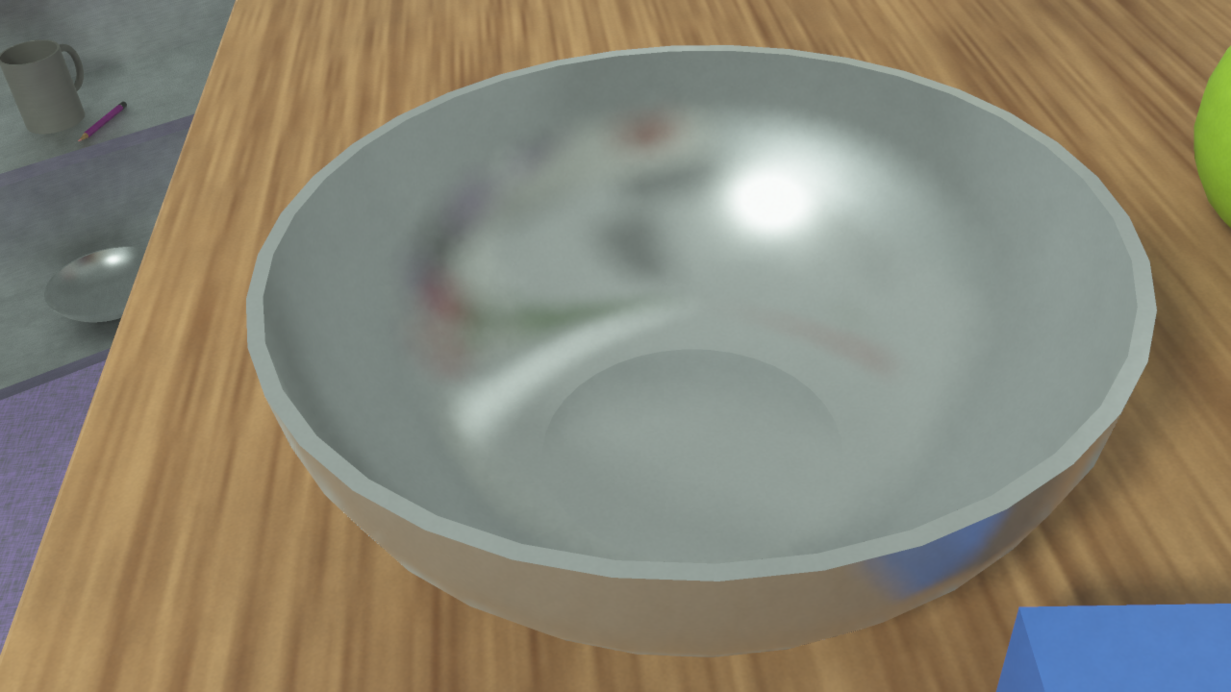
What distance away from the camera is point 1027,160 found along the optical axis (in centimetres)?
24.1

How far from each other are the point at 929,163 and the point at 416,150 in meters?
0.117

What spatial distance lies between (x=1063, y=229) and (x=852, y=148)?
2.32 inches

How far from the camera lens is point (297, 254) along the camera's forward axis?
0.754 ft

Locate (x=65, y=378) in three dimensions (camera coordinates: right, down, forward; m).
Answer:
(-0.814, 0.048, 1.715)

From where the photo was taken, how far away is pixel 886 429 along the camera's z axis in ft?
0.820

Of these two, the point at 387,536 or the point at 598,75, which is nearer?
the point at 387,536

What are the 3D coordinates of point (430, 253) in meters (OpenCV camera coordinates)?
(-0.043, -0.021, 0.267)

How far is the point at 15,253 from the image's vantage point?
5.985 ft

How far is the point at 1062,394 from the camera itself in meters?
0.216

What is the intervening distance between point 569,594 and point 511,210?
138mm

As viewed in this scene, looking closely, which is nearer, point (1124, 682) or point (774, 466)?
point (1124, 682)

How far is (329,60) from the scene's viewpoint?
0.419 m

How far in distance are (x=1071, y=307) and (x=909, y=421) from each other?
0.042m

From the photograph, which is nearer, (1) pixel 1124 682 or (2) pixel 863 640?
(1) pixel 1124 682

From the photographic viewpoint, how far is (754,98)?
281mm

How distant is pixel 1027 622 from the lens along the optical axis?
0.177 meters
